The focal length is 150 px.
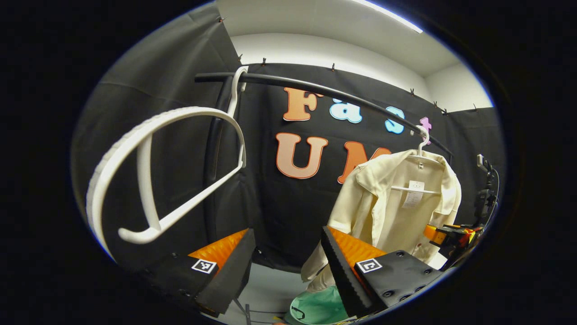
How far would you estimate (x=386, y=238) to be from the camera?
305mm

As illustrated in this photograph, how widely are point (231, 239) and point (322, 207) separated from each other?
3.133ft

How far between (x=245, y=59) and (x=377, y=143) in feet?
4.464

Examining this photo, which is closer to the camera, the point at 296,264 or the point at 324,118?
the point at 324,118

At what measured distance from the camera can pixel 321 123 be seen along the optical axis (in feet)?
3.044

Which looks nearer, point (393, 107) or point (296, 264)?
point (393, 107)

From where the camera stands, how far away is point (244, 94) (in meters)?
0.947

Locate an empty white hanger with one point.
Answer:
(148, 180)

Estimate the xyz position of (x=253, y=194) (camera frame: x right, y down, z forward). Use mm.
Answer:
(-262, 259, 1053)

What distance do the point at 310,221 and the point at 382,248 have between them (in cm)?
72.7

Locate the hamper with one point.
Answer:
(320, 307)

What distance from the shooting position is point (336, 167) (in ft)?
3.053

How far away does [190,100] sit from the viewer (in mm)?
449

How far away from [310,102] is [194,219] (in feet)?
3.613

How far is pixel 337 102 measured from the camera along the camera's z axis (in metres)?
0.925

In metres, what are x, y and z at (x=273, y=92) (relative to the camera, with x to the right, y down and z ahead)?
(-0.109, -0.605, 0.953)

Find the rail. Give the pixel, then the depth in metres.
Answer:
(315, 88), 0.217 metres

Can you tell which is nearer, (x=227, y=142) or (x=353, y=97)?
(x=353, y=97)

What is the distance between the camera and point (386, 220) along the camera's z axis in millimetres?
309

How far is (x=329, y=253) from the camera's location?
99mm
